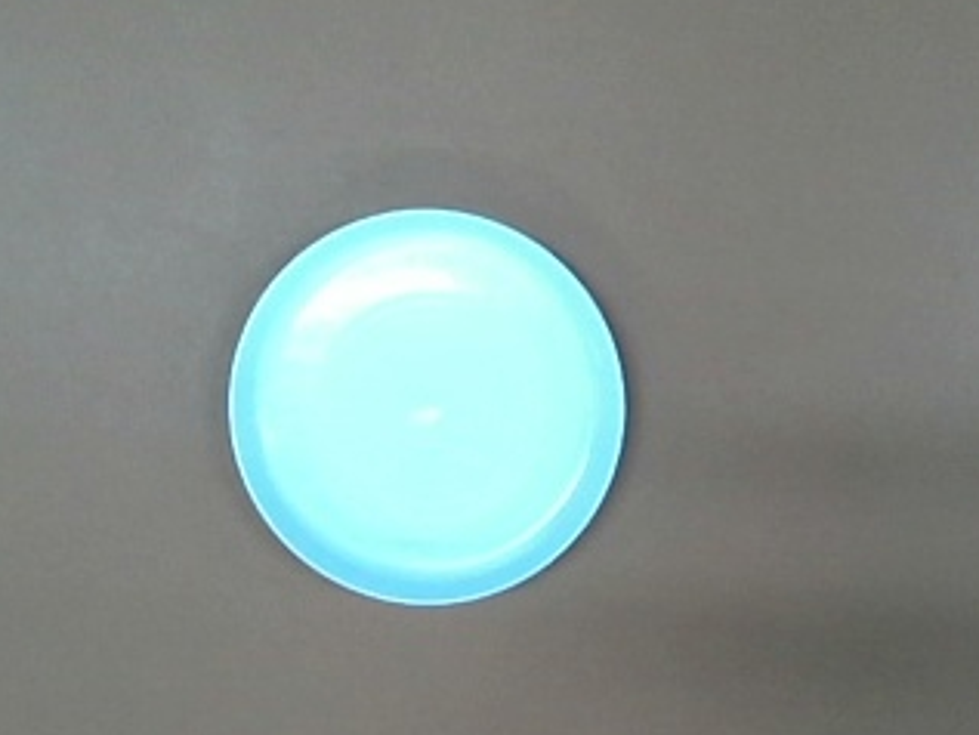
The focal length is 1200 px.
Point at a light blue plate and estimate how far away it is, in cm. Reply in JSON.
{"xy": [427, 378], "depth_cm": 57.4}
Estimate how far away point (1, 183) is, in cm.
57.3
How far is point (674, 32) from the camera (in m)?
0.560
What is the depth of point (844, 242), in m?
0.569
